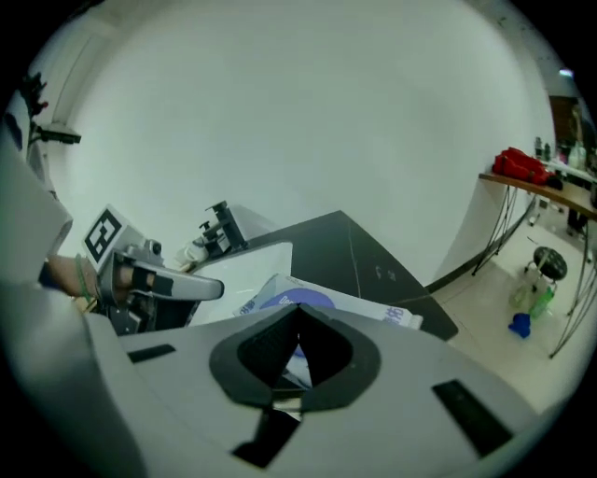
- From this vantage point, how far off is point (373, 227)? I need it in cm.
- Around 54.9 centimetres
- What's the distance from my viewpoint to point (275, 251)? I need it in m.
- Around 0.447 metres
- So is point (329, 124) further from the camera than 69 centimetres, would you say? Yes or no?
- No
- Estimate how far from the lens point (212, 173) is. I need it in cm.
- Around 43.8 centimetres
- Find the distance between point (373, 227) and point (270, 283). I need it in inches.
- Around 19.7 inches
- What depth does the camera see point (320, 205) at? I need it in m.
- Around 0.507 metres
